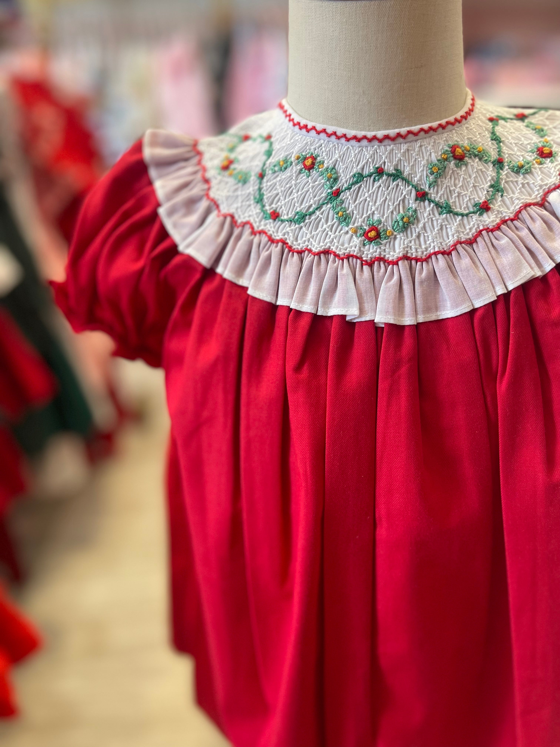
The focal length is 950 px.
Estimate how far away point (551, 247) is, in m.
0.445
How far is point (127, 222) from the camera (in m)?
0.492
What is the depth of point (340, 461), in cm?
45.7
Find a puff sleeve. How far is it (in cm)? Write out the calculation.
Location: (123, 263)
Edges: (123, 157), (125, 357)
Apparent span = √((125 - 123)² + (357 - 157)²) = 200 px
Real span ≈ 10.5 cm
Distance = focal length · real span / apparent span = 950 · 10.5 / 200 = 49.9 cm
